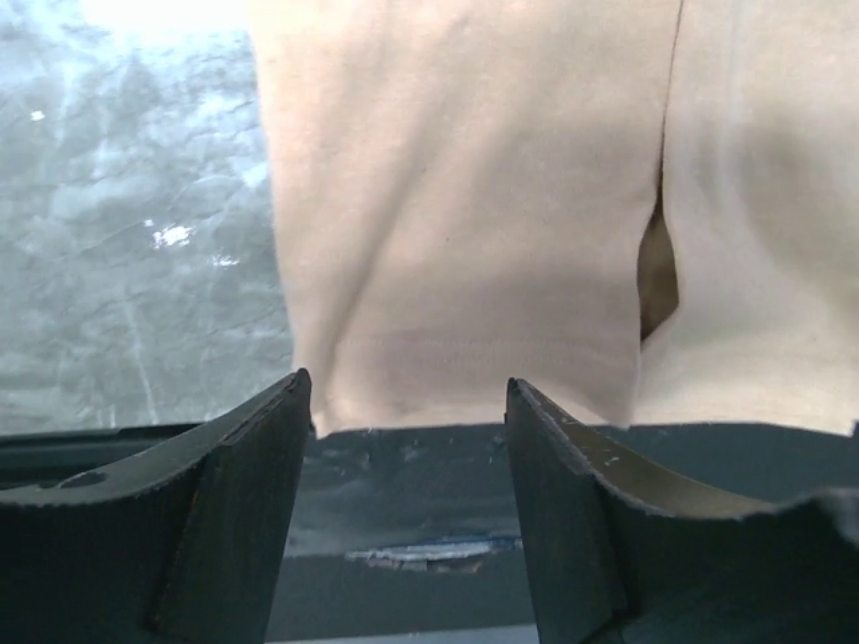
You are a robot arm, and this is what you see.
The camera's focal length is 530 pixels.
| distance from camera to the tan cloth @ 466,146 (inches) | 7 |
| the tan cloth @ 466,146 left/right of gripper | right |
